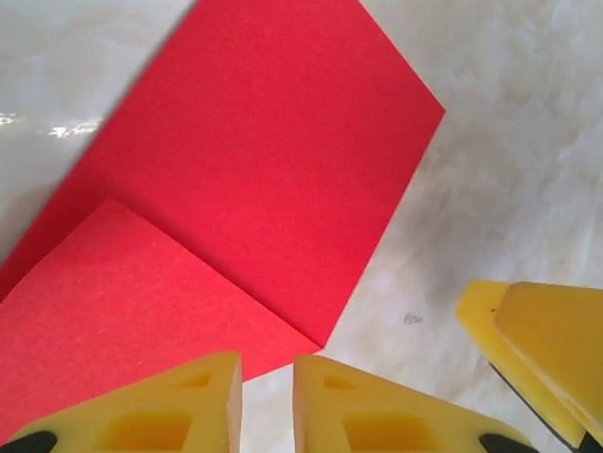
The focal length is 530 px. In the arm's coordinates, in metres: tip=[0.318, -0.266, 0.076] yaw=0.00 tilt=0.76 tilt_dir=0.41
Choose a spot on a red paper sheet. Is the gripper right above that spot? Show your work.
Red paper sheet: pixel (119, 306)
Spot straight below the gripper: (117, 285)
Error right in the picture: about 0.000 m
Error up in the picture: about -0.006 m
Picture right, in the arm's axes = (cos(yaw), sin(yaw)) = (cos(0.00), sin(0.00)) = (1.000, 0.000)
Picture up, in the arm's axes = (-sin(yaw), cos(yaw)) = (0.000, 1.000)
Move = error right * picture right + error up * picture up = 0.000 * (1.000, 0.000) + (-0.006) * (0.000, 1.000) = (0.000, -0.006) m
New position = tip + move = (0.318, -0.266) + (0.000, -0.006) = (0.318, -0.272) m
Distance to move = sqrt(0.000^2 + (-0.006)^2) = 0.006 m
Lined up (within 0.02 m)? 0.006 < 0.02, so yes
